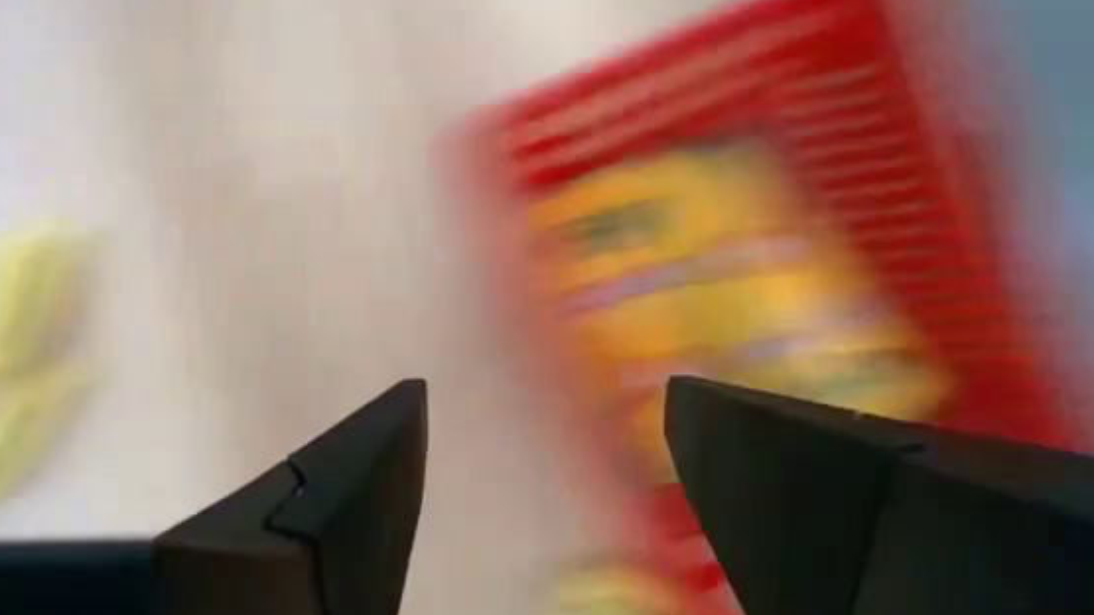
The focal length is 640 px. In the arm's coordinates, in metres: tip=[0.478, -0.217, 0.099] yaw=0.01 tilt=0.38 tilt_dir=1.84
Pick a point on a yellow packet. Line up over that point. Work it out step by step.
Yellow packet: pixel (734, 290)
Spot straight below the gripper: (561, 355)
Gap right in the image ≈ 0.051 m
Gap up in the image ≈ 0.021 m
Image right, in the arm's axes = (cos(yaw), sin(yaw)) = (cos(0.01), sin(0.01)) = (1.000, 0.010)
Image up, in the arm's axes = (-sin(yaw), cos(yaw)) = (-0.010, 1.000)
Move = gap right × image right + gap up × image up = 0.051 × (1.000, 0.010) + 0.021 × (-0.010, 1.000) = (0.051, 0.022) m
New position = tip + move = (0.478, -0.217) + (0.051, 0.022) = (0.529, -0.195) m
Length of the move = √(0.051² + 0.022²) = 0.056 m
Lined up before the move (within 0.02 m)? 0.056 ≥ 0.02, so no
